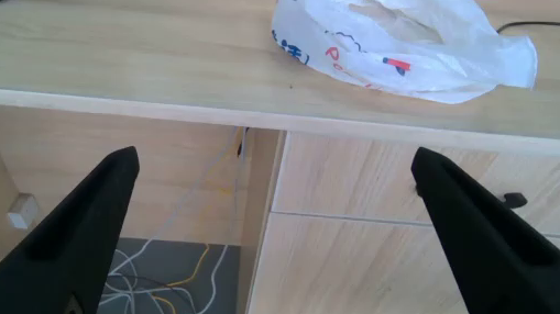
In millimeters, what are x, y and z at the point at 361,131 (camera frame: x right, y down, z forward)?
(79, -25, 363)

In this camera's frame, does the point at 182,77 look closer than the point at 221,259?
Yes

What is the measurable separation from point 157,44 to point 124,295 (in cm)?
93.3

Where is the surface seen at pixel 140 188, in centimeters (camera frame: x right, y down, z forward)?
(-42.6, 9.6, 106.1)

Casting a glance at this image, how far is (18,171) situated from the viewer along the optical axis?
99.2 centimetres

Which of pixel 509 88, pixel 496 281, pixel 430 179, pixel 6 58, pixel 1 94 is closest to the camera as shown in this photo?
pixel 496 281

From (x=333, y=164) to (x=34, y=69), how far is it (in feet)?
1.075

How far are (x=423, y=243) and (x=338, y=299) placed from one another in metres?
0.182

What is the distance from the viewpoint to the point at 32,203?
1064 millimetres

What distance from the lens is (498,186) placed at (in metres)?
0.420

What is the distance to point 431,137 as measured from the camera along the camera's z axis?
0.370 m

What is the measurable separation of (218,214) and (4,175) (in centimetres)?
63.4

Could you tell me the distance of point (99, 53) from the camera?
1.292 ft

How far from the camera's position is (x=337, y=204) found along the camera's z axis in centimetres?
43.3

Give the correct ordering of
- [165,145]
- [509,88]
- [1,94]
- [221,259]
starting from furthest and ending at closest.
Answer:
[221,259] → [165,145] → [509,88] → [1,94]

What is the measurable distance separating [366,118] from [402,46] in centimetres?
7.6

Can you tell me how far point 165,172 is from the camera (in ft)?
3.320

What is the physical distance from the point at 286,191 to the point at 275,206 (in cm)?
2.8

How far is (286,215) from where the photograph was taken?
0.444 meters

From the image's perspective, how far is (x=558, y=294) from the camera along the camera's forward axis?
75 mm

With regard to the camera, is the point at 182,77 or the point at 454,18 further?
the point at 454,18

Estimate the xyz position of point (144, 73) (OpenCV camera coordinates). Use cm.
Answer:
(-14.4, -8.9, 37.5)

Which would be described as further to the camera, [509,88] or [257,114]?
[509,88]
